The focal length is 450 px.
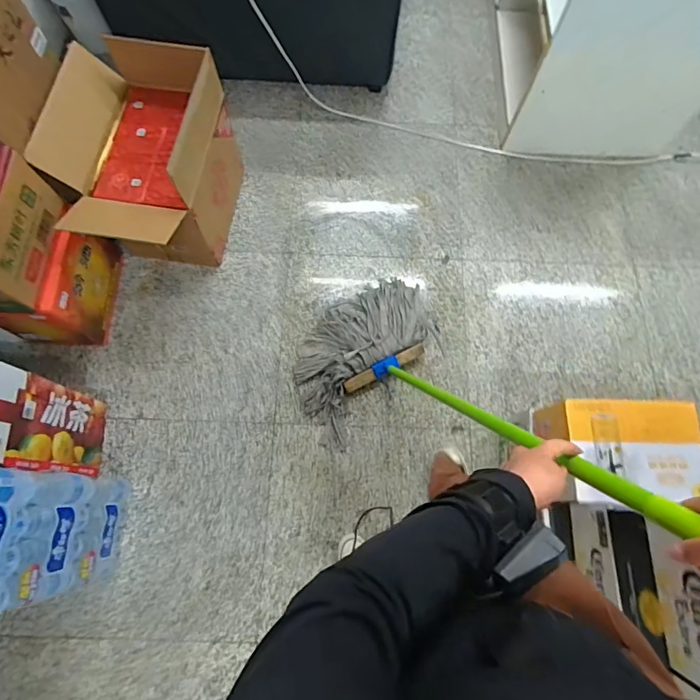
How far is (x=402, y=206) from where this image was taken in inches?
64.71

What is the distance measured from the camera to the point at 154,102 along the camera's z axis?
4.411 feet

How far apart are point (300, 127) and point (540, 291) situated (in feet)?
3.625

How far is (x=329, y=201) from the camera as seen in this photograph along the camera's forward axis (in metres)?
1.643

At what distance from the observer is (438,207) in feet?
5.421

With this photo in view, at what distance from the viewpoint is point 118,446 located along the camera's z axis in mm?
1373

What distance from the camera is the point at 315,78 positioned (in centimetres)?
166.6

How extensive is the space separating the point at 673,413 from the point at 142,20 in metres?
2.061

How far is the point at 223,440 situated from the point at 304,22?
140.9 centimetres

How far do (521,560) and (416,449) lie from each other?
100.7cm

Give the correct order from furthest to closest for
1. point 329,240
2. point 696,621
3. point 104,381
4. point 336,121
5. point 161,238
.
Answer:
1. point 336,121
2. point 329,240
3. point 104,381
4. point 161,238
5. point 696,621

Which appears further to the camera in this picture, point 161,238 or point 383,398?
point 383,398

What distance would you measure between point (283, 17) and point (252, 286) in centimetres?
89.4

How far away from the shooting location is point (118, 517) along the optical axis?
4.230ft

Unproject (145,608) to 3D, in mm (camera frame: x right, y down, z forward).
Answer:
(-573, 725, 1253)

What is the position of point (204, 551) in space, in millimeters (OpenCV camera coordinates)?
(-415, 575, 1280)

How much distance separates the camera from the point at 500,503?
16.06 inches

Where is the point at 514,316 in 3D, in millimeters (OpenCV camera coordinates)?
(562, -114, 1528)

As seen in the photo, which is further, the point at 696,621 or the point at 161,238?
the point at 161,238

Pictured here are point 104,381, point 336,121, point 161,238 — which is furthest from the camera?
point 336,121

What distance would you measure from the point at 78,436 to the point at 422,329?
3.513 feet

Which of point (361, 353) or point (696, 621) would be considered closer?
point (696, 621)

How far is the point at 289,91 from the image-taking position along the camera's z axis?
1832 mm
